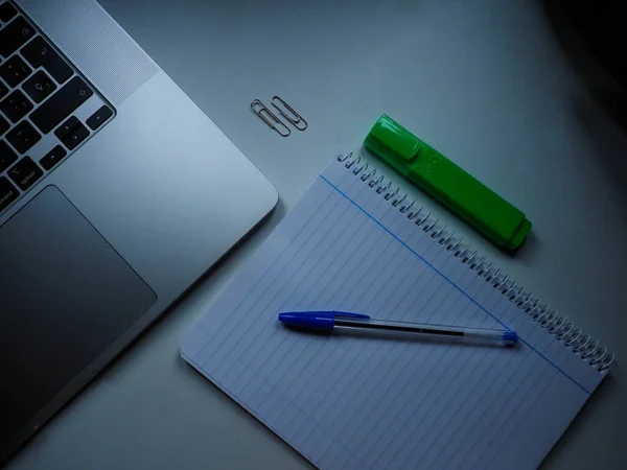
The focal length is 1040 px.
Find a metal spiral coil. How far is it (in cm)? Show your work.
Location: (486, 269)
Edges: (338, 157), (607, 366)
Size in pixels = √((607 − 338)² + (366 − 157)²) = 341 px
True size ≈ 21.6 cm
Distance from the camera = focal length × true size / size in pixels = 1040 × 21.6 / 341 = 65.9 cm
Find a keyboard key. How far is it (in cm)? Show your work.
Location: (61, 104)
Edges: (37, 125), (86, 84)
Size in pixels = √((86 − 37)² + (125 − 84)²) = 64 px
True size ≈ 3.9 cm
Distance from the camera = focal length × true size / size in pixels = 1040 × 3.9 / 64 = 63.4 cm
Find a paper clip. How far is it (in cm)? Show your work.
Location: (272, 116)
Edges: (251, 102), (287, 135)
Size in pixels = √((287 − 251)² + (135 − 102)²) = 49 px
True size ≈ 3.2 cm
Distance from the camera = focal length × true size / size in pixels = 1040 × 3.2 / 49 = 67.9 cm
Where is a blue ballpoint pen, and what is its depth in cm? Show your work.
Location: (392, 327)
Edges: (279, 316), (517, 339)
Size in pixels = √((517 − 279)² + (339 − 316)²) = 239 px
True size ≈ 14.9 cm
Distance from the camera = focal length × true size / size in pixels = 1040 × 14.9 / 239 = 64.8 cm
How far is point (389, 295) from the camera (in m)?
0.65
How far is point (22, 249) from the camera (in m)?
0.62
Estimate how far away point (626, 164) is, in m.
0.68
